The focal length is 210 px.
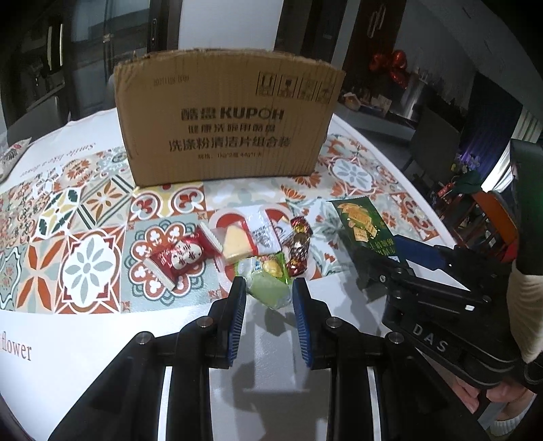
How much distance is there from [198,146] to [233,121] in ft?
0.15

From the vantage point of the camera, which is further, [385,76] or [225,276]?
[385,76]

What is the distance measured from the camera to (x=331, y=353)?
6.3cm

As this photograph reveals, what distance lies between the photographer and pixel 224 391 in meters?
0.11

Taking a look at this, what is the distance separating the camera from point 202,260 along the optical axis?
17.0cm

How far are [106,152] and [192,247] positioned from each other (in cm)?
28.8

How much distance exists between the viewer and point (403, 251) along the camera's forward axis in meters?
0.16

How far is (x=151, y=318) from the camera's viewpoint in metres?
0.14

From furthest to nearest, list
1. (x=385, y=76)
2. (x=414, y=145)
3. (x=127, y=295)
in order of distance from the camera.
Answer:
(x=385, y=76) > (x=414, y=145) > (x=127, y=295)

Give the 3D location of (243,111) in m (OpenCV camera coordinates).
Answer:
(-0.025, -0.116, 0.178)

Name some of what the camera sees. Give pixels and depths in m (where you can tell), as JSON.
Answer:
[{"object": "brown cardboard box", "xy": [226, 124], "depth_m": 0.186}, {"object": "packet", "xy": [10, 156]}, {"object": "green-yellow candy", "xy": [270, 266]}, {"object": "yellow wedge", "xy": [243, 236], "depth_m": 0.183}, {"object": "small pale green candy", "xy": [270, 292], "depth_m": 0.118}, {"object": "red wrapped snack", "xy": [178, 256], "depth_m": 0.155}]

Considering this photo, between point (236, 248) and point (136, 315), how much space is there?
104 mm

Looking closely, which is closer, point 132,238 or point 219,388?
point 219,388

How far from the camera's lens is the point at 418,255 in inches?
5.62

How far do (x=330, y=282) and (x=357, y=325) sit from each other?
0.161 ft

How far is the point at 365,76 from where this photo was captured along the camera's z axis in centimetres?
180.6

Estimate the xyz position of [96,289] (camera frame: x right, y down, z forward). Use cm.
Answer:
(-15.8, 5.4, 13.7)

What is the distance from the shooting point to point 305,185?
26.7 centimetres
